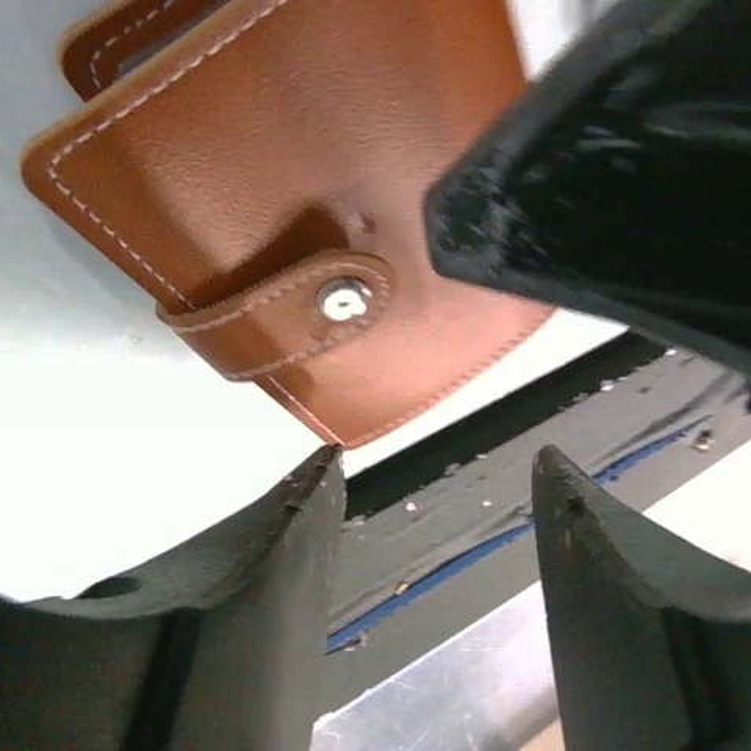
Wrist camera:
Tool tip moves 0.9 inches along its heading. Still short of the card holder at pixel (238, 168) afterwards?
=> No
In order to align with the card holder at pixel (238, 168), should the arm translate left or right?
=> left
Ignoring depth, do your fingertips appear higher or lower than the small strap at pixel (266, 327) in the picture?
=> Lower
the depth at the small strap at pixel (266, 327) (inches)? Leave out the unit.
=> 4.9
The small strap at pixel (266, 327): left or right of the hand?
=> left
